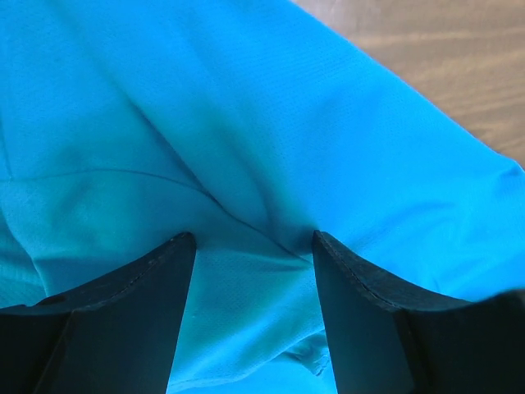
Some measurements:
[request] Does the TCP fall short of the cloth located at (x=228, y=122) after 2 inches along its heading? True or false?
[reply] false
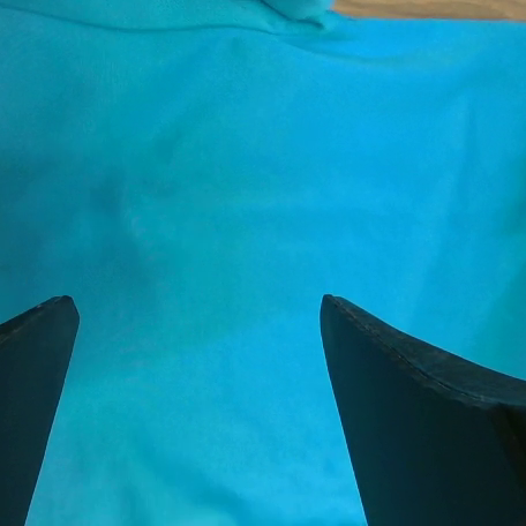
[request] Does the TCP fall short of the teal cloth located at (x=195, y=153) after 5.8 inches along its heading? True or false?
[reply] false
